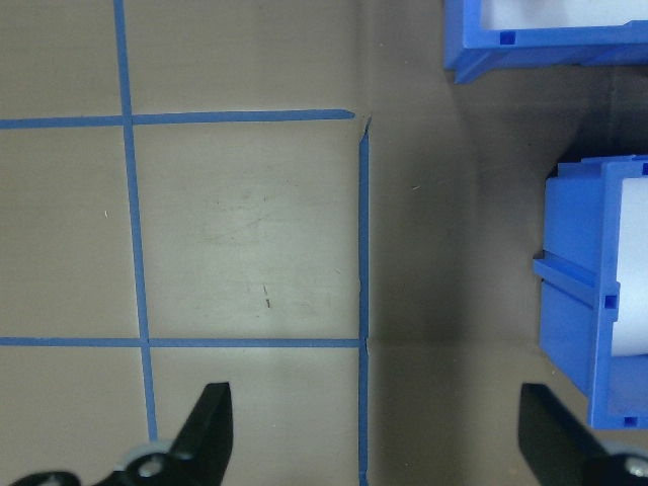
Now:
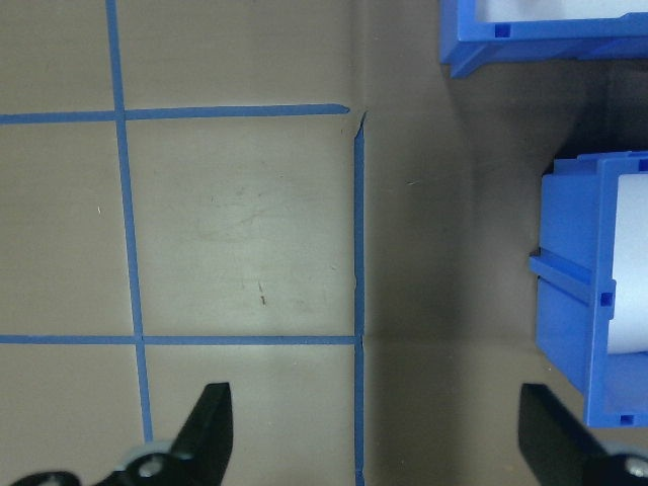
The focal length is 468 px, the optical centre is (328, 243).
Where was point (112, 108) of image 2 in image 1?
[120, 113]
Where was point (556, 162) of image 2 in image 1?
[560, 166]
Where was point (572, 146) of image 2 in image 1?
[575, 150]
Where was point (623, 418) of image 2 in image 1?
[626, 420]
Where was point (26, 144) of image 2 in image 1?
[34, 148]
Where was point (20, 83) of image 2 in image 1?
[29, 88]
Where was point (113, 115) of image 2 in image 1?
[121, 120]
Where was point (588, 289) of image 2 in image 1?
[592, 291]
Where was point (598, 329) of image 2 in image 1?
[602, 331]
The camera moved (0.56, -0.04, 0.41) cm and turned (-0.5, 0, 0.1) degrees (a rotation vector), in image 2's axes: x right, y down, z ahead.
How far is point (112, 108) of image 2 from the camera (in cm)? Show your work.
In image 1: (120, 113)
Lens distortion: small
With the camera's turn undone = (120, 113) rotated by (0.5, 0, -0.1) degrees = (119, 109)
Parallax in x = 119 - 112 = 7 px, too small to triangulate
Estimated depth ~ 47.9 cm
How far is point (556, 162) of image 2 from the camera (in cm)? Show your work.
In image 1: (560, 166)
Lens distortion: small
With the camera's turn undone = (560, 166) rotated by (0.5, 0, -0.1) degrees = (560, 161)
Parallax in x = 560 - 556 = 4 px, too small to triangulate
Estimated depth ~ 45.7 cm
